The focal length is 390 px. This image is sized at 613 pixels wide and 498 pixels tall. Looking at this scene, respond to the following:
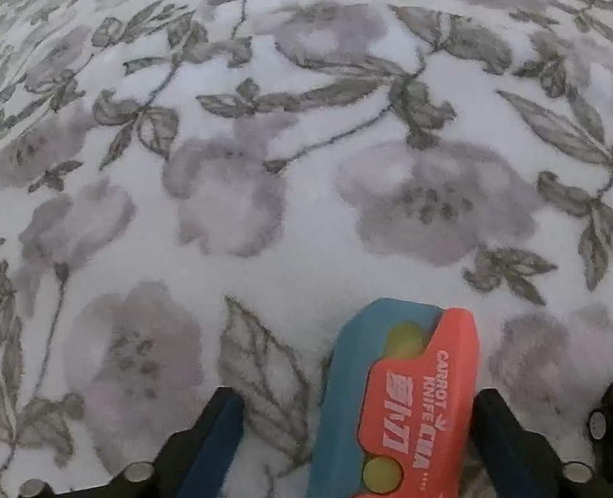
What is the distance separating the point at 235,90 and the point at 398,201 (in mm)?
95

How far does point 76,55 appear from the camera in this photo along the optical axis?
0.22 m

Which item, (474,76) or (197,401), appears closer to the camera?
(197,401)

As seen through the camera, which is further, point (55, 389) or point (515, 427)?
point (55, 389)

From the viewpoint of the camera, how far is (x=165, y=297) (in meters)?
0.14

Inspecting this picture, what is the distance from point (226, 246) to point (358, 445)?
0.08 meters

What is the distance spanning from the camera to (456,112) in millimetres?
156

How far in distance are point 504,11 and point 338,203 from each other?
0.589 ft

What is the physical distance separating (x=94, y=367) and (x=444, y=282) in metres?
0.13

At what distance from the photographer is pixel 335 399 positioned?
10.2 centimetres

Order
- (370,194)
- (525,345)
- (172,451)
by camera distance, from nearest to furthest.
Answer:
(172,451), (525,345), (370,194)

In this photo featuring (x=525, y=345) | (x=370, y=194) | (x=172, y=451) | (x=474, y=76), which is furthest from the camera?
(x=474, y=76)

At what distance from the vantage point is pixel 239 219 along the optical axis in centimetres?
14.5

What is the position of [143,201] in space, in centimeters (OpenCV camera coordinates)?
(-6.8, -2.1, 15.4)

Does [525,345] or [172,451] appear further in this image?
[525,345]

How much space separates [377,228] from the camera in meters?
0.14

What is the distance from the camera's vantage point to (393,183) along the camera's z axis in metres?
0.14

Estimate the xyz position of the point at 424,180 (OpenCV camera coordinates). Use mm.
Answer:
(44, -27, 143)

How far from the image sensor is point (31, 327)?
138mm

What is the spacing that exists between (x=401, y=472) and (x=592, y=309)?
9.3cm

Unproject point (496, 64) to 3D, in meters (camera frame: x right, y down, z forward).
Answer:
(0.092, -0.097, 0.167)

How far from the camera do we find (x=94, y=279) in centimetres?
14.2

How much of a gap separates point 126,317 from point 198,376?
38mm
